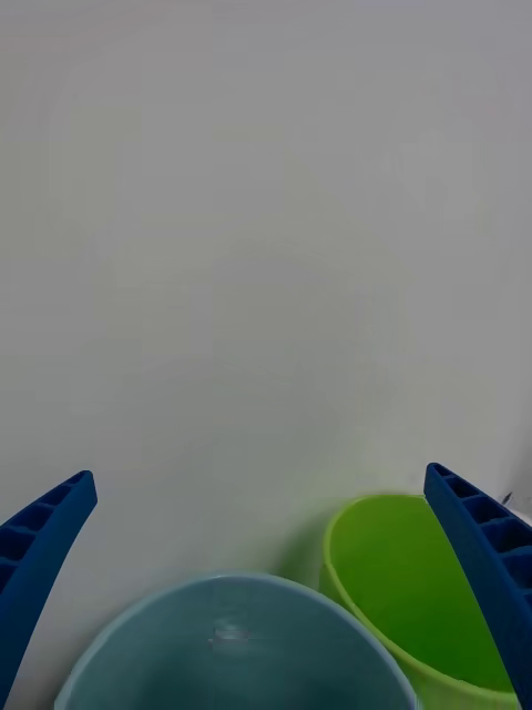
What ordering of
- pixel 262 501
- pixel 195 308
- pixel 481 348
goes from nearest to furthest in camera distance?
pixel 195 308 → pixel 262 501 → pixel 481 348

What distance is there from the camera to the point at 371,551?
0.368 m

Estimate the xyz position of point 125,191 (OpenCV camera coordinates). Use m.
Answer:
(-0.054, -0.064, 0.168)

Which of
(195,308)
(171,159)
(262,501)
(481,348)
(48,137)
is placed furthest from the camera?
(481,348)

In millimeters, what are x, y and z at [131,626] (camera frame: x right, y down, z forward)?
(-70, 142, 228)

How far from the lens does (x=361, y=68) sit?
22.4 centimetres

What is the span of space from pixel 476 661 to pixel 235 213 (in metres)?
0.386

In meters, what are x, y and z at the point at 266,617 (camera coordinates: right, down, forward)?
(0.001, 0.159, 0.264)

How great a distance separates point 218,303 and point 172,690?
0.747ft

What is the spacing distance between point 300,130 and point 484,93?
18.4 cm

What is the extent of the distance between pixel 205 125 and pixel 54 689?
286 millimetres

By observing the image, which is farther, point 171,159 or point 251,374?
point 251,374

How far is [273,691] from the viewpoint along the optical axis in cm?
27.0

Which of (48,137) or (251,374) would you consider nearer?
(48,137)

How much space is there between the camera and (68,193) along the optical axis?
155 mm

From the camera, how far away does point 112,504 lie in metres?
0.213

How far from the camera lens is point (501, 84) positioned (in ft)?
1.043

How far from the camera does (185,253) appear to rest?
0.194 metres

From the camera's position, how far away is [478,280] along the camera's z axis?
396 mm

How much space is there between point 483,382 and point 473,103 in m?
0.301

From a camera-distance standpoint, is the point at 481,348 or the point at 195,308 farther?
the point at 481,348

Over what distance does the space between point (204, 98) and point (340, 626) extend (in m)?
0.277

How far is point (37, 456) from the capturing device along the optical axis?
7.10 inches
